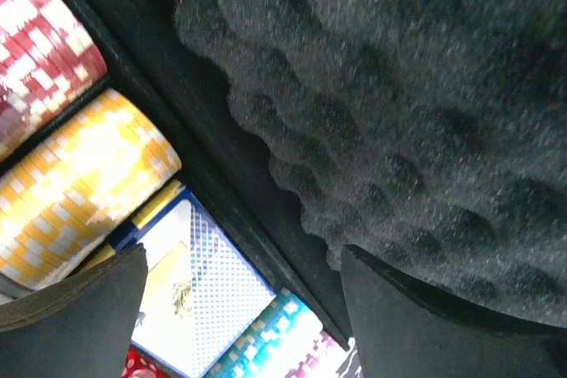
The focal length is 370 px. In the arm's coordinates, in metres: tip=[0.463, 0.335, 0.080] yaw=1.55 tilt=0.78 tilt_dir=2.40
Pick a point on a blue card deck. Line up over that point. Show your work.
Blue card deck: pixel (200, 295)
Where the gripper would land: (205, 233)
Gap right in the picture ≈ -0.001 m
Gap up in the picture ≈ -0.033 m
Picture right, in the arm's axes = (cos(yaw), sin(yaw)) = (cos(1.55), sin(1.55)) = (0.021, 1.000)
Picture up, in the arm's axes = (-sin(yaw), cos(yaw)) = (-1.000, 0.021)
Move = gap right × picture right + gap up × picture up = -0.001 × (0.021, 1.000) + (-0.033) × (-1.000, 0.021) = (0.033, -0.002) m
New position = tip + move = (0.463, 0.335) + (0.033, -0.002) = (0.496, 0.333) m
Length of the move = √(0.033² + (-0.002)²) = 0.033 m
Lined up already (within 0.02 m)? 0.033 ≥ 0.02, so no
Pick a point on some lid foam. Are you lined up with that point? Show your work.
Lid foam: pixel (411, 126)
Where the gripper would land: (205, 233)
Gap right in the picture ≈ 0.014 m
Gap up in the picture ≈ 0.054 m
Picture right, in the arm's axes = (cos(yaw), sin(yaw)) = (cos(1.55), sin(1.55)) = (0.021, 1.000)
Picture up, in the arm's axes = (-sin(yaw), cos(yaw)) = (-1.000, 0.021)
Move = gap right × picture right + gap up × picture up = 0.014 × (0.021, 1.000) + 0.054 × (-1.000, 0.021) = (-0.054, 0.015) m
New position = tip + move = (0.463, 0.335) + (-0.054, 0.015) = (0.409, 0.350) m
Length of the move = √((-0.054)² + 0.015²) = 0.056 m
Lined up (within 0.02 m)? 0.056 ≥ 0.02, so no
